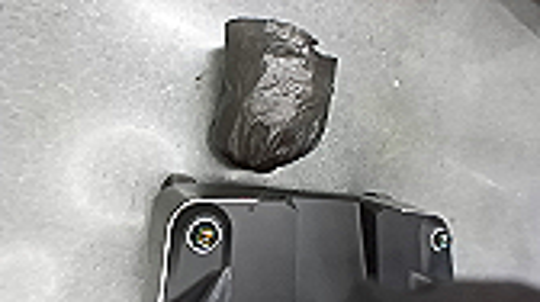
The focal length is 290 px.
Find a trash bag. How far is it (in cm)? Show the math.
Location: (271, 104)
Opposite edges: (261, 171), (285, 22)
Span in the image = sqrt((285 - 261)^2 + (171 - 22)^2) = 151 px
True span ≈ 33.1 cm
Depth = focal length * true span / span in the image = 290 * 33.1 / 151 = 63.6 cm
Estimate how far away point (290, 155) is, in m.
0.682
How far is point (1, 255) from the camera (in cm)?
62.4
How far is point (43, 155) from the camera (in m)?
0.646
